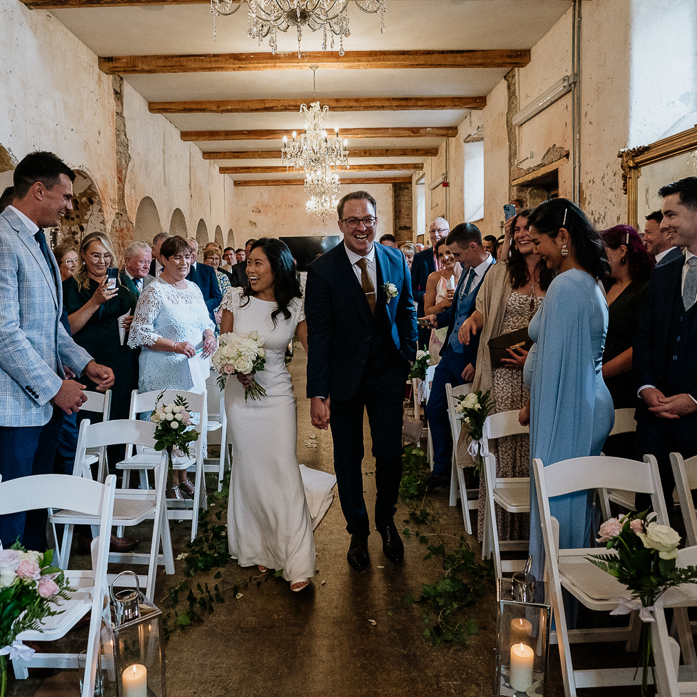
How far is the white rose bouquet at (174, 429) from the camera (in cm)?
336.5
